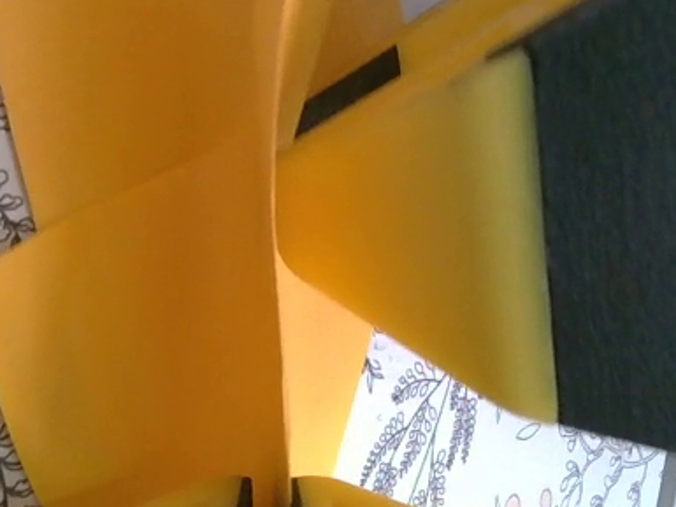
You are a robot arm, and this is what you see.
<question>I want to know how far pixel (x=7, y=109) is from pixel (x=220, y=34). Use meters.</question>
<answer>0.037</answer>
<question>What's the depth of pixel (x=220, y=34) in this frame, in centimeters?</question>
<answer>10.5</answer>
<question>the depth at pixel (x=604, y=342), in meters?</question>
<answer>0.065</answer>
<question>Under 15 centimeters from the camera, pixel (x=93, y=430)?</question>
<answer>yes</answer>
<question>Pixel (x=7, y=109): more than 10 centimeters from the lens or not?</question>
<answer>no</answer>
